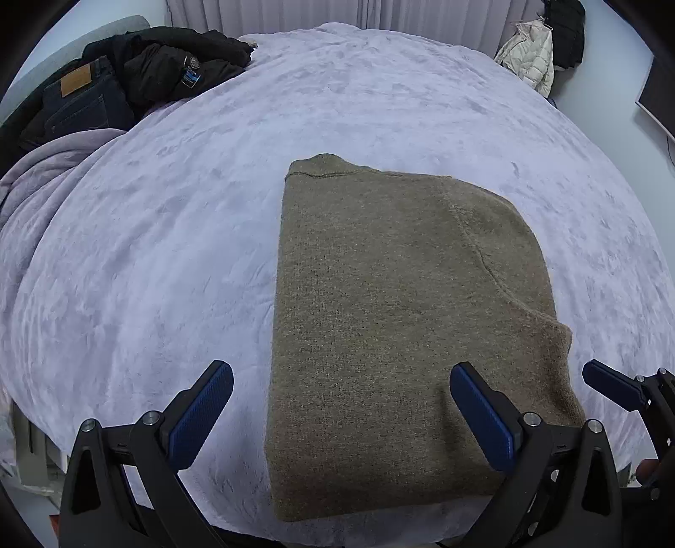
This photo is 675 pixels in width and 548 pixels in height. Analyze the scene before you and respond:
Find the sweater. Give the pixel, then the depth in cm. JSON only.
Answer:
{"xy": [401, 316], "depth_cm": 14.1}

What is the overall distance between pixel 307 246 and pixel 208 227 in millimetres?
119

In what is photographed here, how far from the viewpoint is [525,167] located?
0.921 feet

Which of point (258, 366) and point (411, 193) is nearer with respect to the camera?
point (258, 366)

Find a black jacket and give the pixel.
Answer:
[177, 59]

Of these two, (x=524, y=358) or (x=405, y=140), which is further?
(x=405, y=140)

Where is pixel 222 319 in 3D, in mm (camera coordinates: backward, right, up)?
(-175, -85, -23)

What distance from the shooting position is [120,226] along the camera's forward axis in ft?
0.730

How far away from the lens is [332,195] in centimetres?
20.7

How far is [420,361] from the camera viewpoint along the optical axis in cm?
12.7

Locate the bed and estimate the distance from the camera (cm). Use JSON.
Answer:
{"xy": [380, 84], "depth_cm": 38.7}

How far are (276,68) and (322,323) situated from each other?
66.0cm

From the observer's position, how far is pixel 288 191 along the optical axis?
0.712ft

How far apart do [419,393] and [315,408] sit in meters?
0.051

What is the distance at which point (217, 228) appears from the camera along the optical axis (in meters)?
0.219

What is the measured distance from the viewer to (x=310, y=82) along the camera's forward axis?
0.380 m

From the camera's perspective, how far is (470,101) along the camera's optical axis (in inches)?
14.30

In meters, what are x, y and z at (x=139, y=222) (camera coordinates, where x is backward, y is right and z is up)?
(-0.225, -0.229, 0.075)

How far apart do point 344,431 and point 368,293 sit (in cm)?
7.7

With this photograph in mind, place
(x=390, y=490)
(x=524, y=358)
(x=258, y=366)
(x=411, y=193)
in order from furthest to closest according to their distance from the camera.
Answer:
(x=411, y=193), (x=258, y=366), (x=524, y=358), (x=390, y=490)
